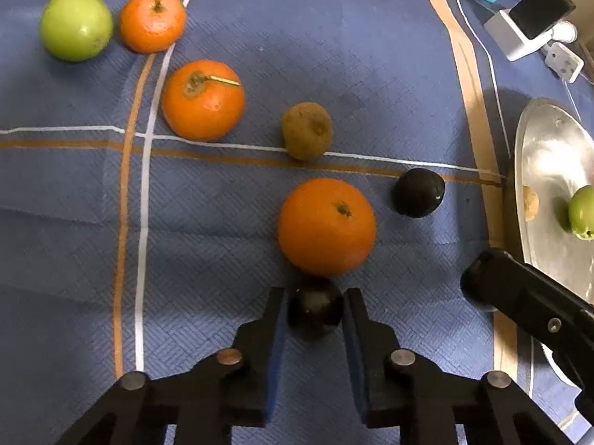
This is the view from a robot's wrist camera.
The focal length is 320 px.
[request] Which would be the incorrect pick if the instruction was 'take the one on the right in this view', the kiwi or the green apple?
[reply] the green apple
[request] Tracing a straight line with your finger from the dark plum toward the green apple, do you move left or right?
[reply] left
